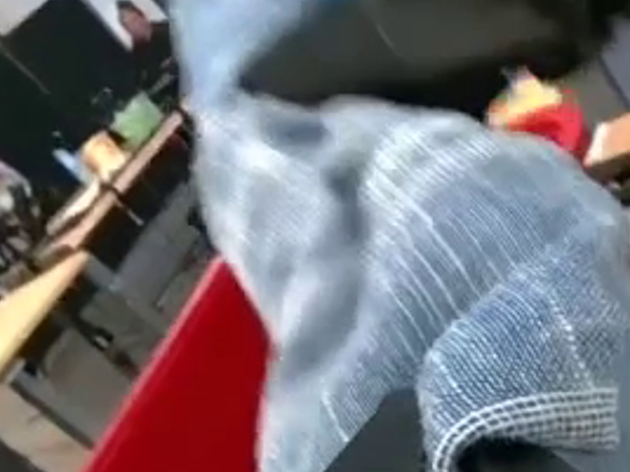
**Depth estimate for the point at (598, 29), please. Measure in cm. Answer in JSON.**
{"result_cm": 20.7}

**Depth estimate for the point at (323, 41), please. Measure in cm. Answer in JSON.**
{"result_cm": 19.1}

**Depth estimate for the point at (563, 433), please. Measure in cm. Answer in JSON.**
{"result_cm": 8.7}

